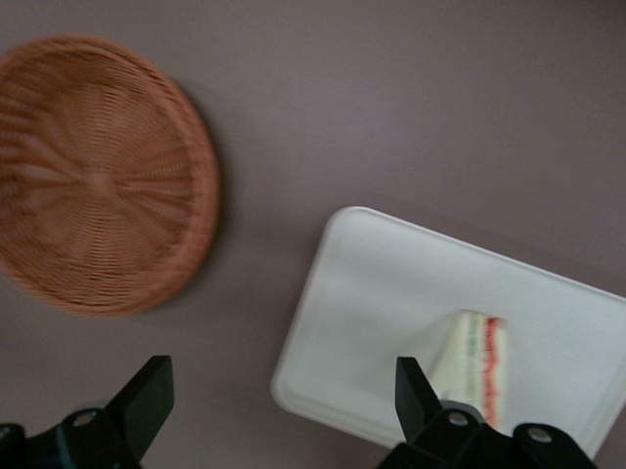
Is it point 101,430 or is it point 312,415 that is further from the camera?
point 312,415

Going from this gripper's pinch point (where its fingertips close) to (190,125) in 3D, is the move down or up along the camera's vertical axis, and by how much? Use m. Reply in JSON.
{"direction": "up", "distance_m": 0.164}

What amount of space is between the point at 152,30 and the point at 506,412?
587mm

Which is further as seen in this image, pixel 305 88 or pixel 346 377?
pixel 346 377

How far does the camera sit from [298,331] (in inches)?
17.76

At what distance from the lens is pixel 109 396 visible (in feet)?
1.630

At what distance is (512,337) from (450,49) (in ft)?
1.040

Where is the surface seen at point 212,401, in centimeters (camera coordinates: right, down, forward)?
(-13.1, 20.6, 48.2)

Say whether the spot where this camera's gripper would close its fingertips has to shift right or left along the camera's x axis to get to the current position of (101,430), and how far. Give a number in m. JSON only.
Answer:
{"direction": "left", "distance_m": 0.045}

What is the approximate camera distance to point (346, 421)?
46.6cm

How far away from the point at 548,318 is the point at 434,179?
198 millimetres

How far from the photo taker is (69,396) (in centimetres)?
50.3

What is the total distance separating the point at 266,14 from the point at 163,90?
0.134 meters

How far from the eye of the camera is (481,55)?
1.246 ft

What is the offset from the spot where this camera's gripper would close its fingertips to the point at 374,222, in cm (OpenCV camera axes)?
(7.6, -7.1, 25.5)

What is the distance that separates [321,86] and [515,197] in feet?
0.781

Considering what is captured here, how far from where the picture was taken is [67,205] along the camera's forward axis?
1.465 feet

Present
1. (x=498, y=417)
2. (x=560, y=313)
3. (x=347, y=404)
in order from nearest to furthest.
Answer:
1. (x=498, y=417)
2. (x=560, y=313)
3. (x=347, y=404)

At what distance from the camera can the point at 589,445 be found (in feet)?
1.420

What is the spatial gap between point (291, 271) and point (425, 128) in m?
0.214

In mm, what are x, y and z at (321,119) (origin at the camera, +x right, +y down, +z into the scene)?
(6, -129, 408)

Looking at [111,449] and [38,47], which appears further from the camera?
[38,47]

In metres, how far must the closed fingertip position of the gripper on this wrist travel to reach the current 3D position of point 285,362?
0.313

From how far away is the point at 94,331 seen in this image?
0.482 meters

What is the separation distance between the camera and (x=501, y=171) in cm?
39.8

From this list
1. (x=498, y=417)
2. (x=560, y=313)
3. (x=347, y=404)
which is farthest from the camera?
(x=347, y=404)

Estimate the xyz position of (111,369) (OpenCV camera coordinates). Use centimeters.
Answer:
(-26.6, 16.9, 48.9)
